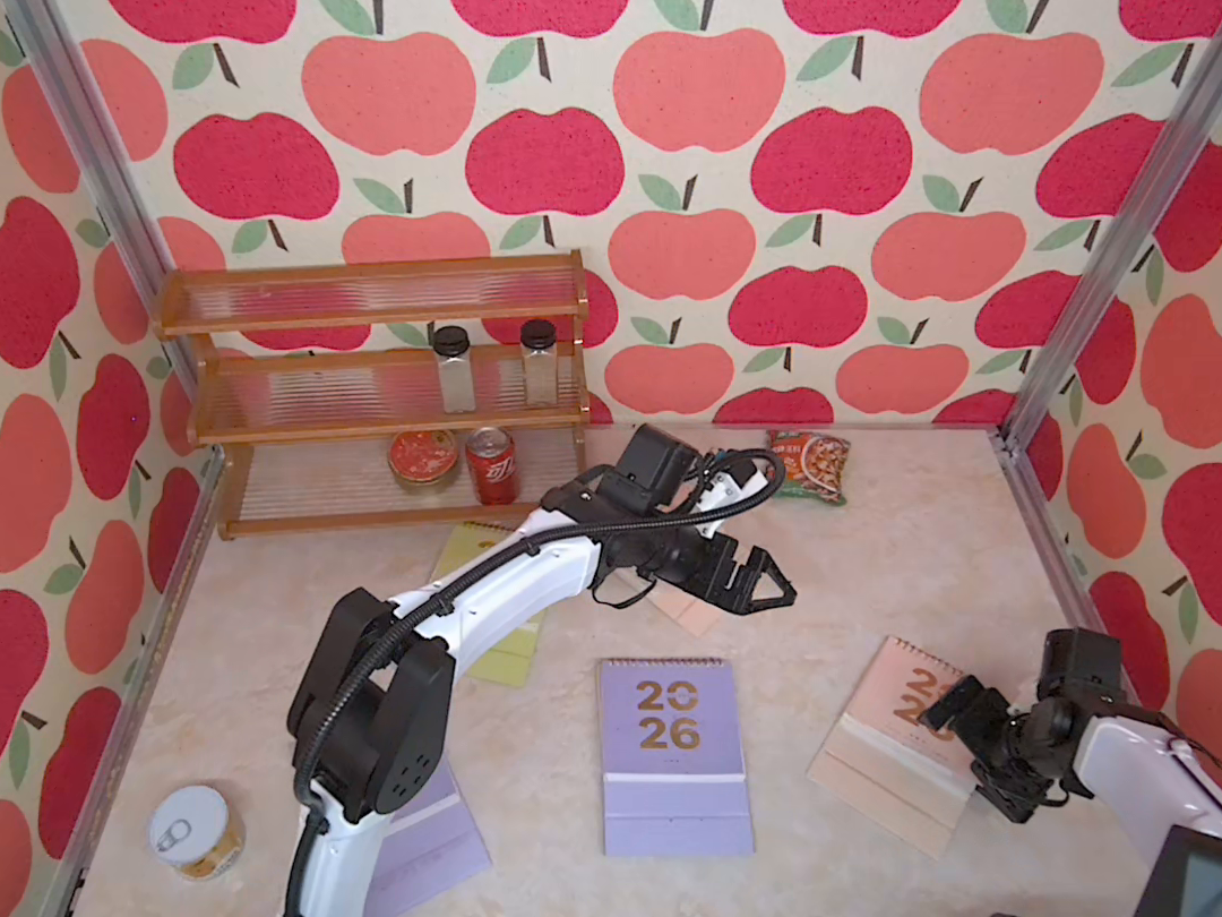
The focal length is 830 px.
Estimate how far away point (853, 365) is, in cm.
117.2
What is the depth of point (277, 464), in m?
1.195
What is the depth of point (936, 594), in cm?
105.4
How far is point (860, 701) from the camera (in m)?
0.931
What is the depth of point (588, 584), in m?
0.667
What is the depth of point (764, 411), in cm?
123.8
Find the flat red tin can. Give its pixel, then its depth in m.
(422, 460), 1.128 m
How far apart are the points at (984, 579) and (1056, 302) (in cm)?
37.9
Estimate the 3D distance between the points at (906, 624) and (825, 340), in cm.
40.6
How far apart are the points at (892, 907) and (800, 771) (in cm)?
15.1
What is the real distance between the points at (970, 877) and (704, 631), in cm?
37.2
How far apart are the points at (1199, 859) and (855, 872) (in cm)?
44.1
